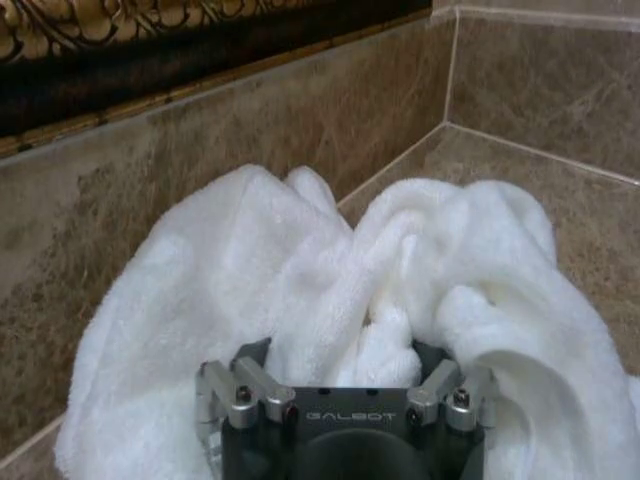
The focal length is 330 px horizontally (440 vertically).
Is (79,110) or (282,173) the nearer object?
(79,110)

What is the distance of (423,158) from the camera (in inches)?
15.88

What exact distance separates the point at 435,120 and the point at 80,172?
0.402 m

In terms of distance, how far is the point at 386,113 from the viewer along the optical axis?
1.147ft

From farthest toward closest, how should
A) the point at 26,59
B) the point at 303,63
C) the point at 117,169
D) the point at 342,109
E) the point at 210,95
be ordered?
the point at 342,109
the point at 303,63
the point at 210,95
the point at 117,169
the point at 26,59

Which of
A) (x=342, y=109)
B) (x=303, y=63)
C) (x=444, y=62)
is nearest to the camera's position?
(x=303, y=63)

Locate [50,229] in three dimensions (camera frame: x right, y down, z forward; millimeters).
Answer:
(-138, -4, 164)

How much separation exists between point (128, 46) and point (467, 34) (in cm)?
40.0

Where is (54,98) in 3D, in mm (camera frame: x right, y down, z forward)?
(-126, -50, 153)

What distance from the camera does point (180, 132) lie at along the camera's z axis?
0.196 meters

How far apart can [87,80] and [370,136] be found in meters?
0.246

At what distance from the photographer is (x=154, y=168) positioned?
0.192m

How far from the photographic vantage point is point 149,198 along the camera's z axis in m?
0.194

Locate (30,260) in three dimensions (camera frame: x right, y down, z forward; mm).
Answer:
(-146, 7, 162)

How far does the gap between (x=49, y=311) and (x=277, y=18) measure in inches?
7.49

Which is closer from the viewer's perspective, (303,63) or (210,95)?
(210,95)

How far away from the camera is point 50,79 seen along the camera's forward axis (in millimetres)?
150

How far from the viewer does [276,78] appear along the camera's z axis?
23.4cm

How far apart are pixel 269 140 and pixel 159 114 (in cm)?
7.9

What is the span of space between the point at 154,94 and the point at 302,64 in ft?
0.358

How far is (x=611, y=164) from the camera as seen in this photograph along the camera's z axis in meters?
0.358

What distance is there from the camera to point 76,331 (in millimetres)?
186

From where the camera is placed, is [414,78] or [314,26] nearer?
[314,26]
